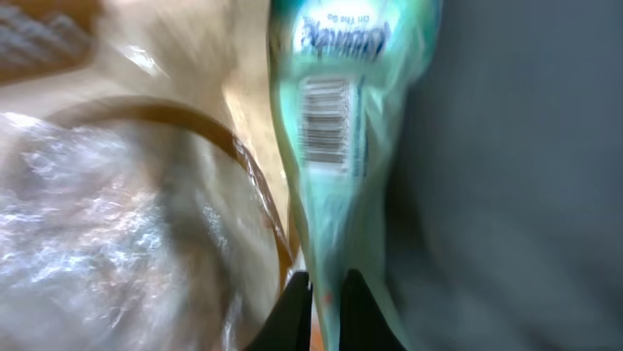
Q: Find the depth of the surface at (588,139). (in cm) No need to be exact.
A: 12 cm
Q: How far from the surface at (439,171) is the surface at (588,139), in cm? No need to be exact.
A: 5 cm
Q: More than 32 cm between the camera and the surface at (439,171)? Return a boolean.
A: false
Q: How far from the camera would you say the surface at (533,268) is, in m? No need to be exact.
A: 0.13 m
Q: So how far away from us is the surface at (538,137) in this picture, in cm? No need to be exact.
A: 12 cm
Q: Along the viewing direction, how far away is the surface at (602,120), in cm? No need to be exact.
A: 11 cm
